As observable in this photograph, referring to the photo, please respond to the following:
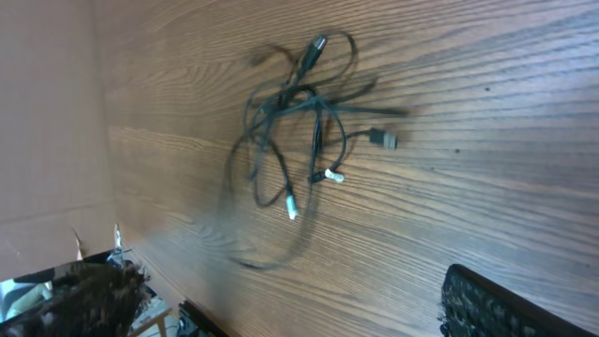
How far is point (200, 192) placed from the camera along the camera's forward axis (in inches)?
21.98

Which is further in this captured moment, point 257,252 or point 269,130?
point 257,252

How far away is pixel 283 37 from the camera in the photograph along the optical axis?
374 mm

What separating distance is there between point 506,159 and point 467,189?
39 mm

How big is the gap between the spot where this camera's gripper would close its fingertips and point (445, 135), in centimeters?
22.4

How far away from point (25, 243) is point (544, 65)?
1.048m

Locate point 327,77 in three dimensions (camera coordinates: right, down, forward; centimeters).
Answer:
(3.4, -10.1, 34.0)

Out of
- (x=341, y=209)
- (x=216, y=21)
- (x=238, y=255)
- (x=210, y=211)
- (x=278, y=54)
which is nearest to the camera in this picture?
(x=341, y=209)

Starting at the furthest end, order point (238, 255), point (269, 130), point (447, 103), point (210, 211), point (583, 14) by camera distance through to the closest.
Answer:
point (210, 211) > point (238, 255) > point (269, 130) > point (447, 103) > point (583, 14)

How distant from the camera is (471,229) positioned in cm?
26.2

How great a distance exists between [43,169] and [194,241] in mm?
493

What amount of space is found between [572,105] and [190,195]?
55.7 cm

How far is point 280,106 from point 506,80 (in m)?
0.245

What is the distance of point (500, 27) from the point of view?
22.8 cm

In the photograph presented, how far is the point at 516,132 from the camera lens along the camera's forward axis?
231mm

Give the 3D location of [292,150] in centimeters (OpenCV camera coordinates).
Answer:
(-0.6, -2.2, 39.1)

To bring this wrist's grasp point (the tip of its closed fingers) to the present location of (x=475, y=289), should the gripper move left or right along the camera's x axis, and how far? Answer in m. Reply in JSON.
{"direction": "right", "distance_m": 0.047}

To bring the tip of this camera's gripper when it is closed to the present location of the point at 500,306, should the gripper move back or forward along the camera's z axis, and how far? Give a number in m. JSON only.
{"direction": "back", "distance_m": 0.024}

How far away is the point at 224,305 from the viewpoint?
0.560 metres

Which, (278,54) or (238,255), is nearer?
(278,54)

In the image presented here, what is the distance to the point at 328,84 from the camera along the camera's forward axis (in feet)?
1.116

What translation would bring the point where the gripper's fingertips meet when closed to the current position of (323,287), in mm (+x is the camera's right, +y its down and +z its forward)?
(34, 120, 293)

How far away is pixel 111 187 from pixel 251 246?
2.074 feet

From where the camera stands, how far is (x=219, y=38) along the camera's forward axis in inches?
18.07

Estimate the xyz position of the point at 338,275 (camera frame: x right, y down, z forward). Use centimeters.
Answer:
(5.0, 13.2, 36.8)

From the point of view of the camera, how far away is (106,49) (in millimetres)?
782
